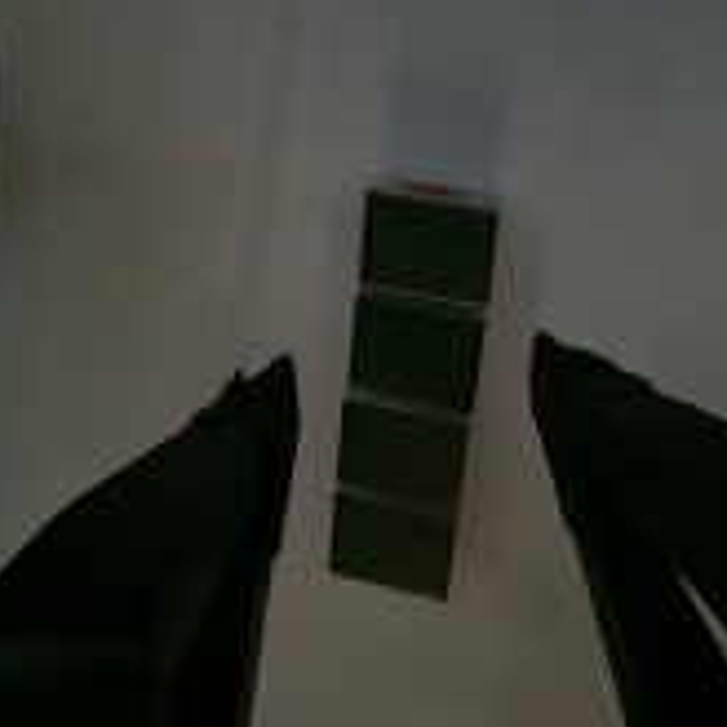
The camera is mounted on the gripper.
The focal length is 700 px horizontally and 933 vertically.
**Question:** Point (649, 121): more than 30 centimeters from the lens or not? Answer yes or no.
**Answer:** no

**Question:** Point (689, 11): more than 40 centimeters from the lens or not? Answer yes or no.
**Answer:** no

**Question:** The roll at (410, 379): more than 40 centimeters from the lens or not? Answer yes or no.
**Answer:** no

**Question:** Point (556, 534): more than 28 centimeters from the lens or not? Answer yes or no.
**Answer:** no

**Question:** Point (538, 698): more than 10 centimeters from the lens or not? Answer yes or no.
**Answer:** yes

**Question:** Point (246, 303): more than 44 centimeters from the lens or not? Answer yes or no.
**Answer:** no

